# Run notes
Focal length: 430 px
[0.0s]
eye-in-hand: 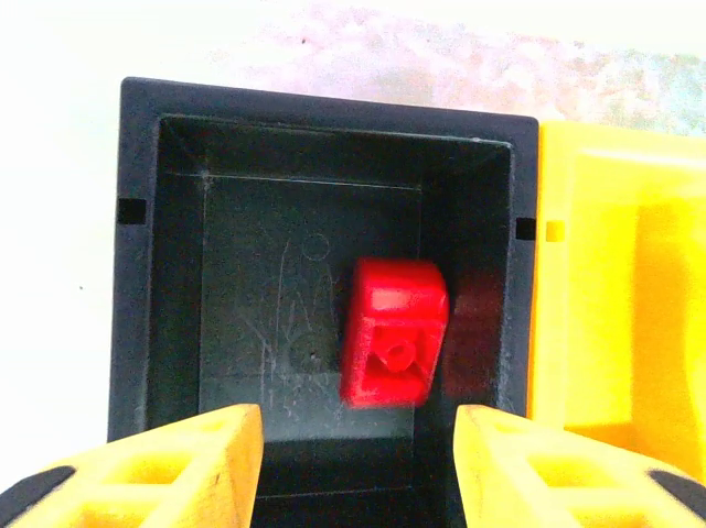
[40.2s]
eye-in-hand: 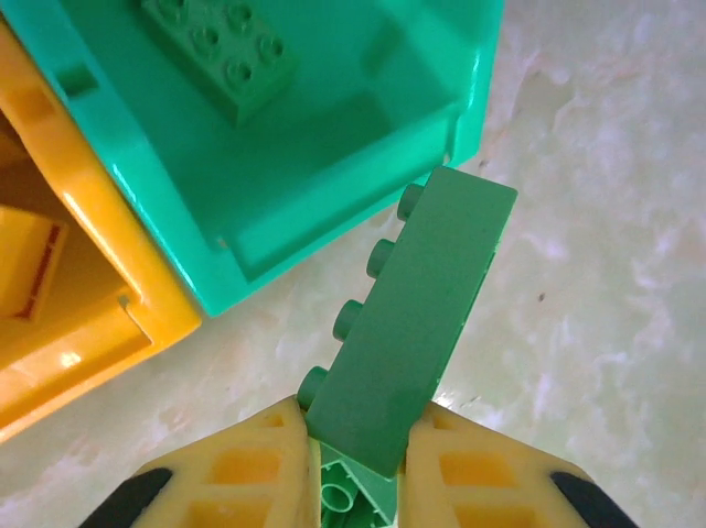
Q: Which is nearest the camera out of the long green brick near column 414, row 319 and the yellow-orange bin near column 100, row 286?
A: long green brick
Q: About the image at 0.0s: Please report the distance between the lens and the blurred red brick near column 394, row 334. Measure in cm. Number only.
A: 15.9
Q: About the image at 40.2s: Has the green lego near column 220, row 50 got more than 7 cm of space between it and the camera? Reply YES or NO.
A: YES
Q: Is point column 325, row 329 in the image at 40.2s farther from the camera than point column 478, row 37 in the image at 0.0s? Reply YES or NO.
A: NO
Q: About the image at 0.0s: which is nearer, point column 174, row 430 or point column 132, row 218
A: point column 174, row 430
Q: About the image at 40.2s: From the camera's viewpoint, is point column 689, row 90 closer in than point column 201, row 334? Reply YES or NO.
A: NO
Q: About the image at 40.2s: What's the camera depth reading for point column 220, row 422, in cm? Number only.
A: 16.5
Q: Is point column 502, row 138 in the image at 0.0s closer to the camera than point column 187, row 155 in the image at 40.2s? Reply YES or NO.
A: YES
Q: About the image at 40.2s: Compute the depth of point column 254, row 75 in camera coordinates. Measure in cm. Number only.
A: 16.3
